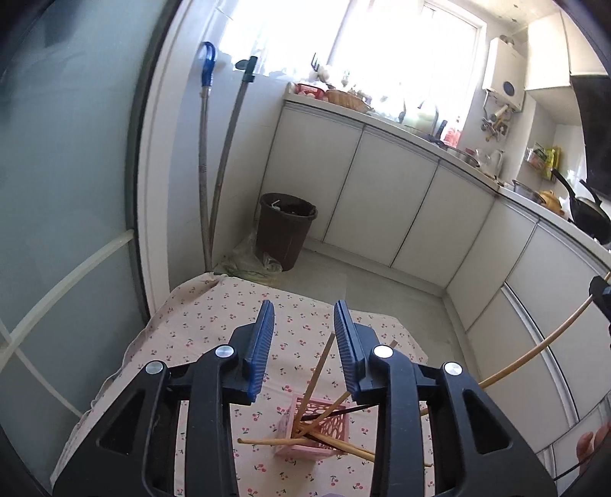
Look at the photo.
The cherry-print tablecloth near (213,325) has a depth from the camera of 42 centimeters.
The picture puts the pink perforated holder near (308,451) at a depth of 19 centimeters.
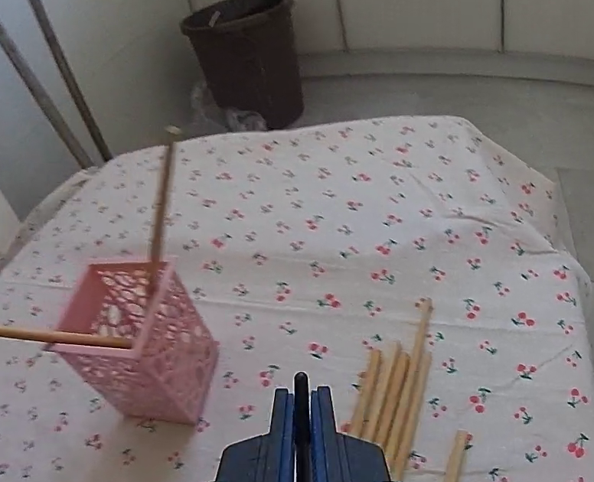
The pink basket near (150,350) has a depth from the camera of 26 centimeters.
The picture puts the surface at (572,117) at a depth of 95 centimeters.
